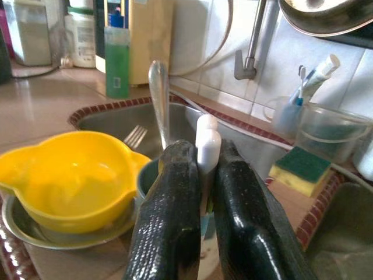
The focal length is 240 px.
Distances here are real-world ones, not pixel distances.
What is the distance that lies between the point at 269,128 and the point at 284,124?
0.06m

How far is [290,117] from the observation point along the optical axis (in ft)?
1.68

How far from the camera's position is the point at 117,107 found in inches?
23.58

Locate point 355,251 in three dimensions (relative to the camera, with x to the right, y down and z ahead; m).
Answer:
(0.261, 0.179, 0.363)

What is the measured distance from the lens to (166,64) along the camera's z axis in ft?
2.49

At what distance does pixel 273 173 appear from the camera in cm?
38.3

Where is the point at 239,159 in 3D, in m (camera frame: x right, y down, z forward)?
(0.017, 0.008, 0.077)

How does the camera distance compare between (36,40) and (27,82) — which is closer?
(27,82)

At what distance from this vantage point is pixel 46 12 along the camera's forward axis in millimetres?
788

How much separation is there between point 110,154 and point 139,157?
39 mm

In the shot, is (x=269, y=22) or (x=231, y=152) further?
(x=269, y=22)

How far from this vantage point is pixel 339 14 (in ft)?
1.33

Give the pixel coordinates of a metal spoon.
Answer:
(158, 93)

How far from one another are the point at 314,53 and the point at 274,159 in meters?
0.25

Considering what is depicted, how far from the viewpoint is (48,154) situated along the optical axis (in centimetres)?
25.1

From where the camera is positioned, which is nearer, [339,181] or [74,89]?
[339,181]

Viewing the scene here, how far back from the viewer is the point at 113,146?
10.76 inches

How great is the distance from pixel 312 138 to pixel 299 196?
0.14 meters
